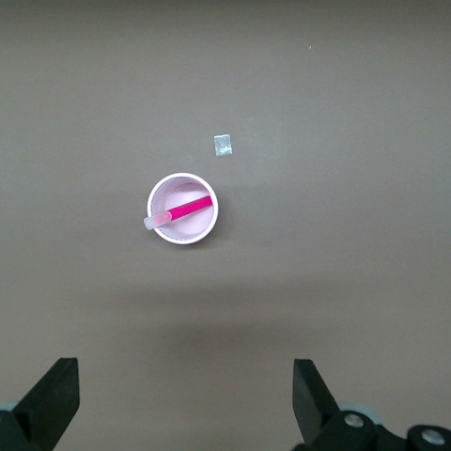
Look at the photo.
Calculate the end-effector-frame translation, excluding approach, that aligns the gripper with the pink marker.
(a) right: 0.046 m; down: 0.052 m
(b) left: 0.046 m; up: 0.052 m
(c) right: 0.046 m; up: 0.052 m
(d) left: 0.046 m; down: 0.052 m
b
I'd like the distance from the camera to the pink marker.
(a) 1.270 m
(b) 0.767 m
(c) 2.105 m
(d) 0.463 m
d
